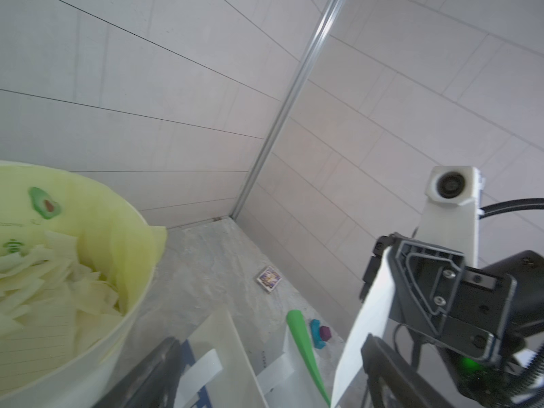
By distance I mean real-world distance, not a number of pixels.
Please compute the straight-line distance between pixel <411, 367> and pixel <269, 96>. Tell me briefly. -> Best guess: 722 mm.
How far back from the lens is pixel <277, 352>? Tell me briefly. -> Depth: 345 mm.
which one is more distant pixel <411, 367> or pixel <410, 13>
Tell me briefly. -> My answer is pixel <410, 13>.
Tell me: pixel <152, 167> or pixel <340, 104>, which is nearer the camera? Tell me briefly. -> It's pixel <152, 167>.
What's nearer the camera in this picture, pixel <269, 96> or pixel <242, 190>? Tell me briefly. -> That's pixel <269, 96>.
